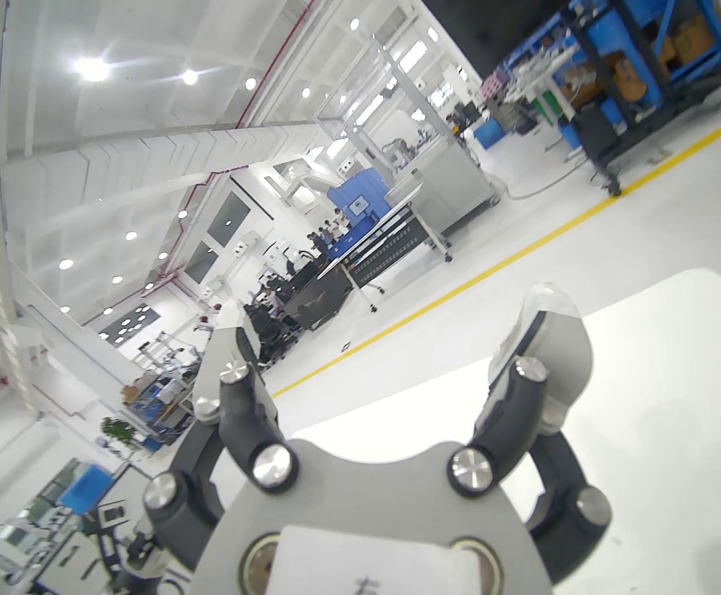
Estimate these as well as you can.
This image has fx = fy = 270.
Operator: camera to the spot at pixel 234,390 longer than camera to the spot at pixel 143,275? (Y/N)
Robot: N
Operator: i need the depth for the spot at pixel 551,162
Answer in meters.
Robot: 2.85
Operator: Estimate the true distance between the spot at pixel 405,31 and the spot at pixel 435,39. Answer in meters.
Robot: 0.58
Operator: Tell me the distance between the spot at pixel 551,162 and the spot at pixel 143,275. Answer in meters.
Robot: 7.57
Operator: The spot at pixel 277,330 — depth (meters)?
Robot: 4.83
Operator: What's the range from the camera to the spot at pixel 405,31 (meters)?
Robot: 4.83
